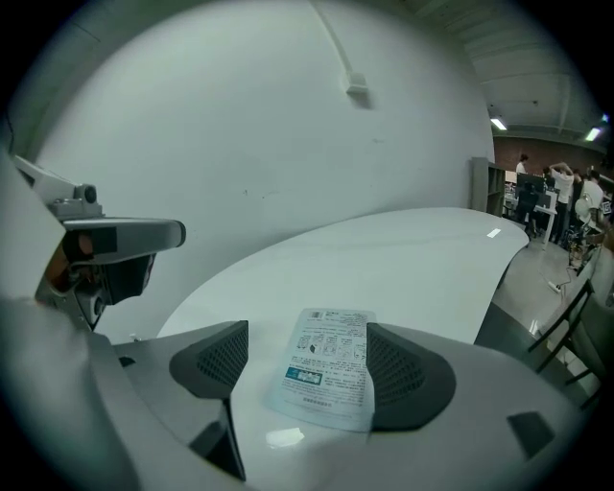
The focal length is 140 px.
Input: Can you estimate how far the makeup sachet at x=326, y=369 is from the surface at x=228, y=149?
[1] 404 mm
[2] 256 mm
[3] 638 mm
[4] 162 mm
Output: 3
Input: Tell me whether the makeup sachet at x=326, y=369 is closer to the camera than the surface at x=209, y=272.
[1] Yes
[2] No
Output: 1
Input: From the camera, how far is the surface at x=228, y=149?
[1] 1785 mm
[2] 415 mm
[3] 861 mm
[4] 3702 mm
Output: 2
